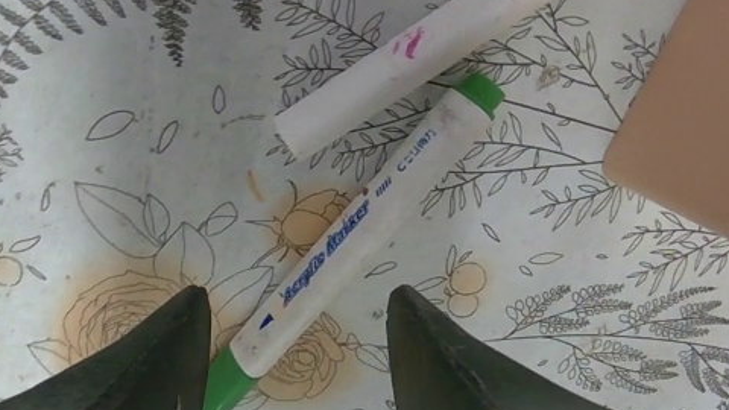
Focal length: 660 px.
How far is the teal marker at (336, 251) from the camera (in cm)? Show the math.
Real span ≈ 1.3 cm
Opposite edges: (321, 238), (361, 273)
Apparent span = sqrt((361 - 321)^2 + (273 - 238)^2) = 53 px
Depth = focal length * real span / apparent span = 660 * 1.3 / 53 = 16.2 cm
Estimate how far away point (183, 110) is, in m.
0.15
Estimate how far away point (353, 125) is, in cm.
15.7
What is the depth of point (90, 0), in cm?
14.5
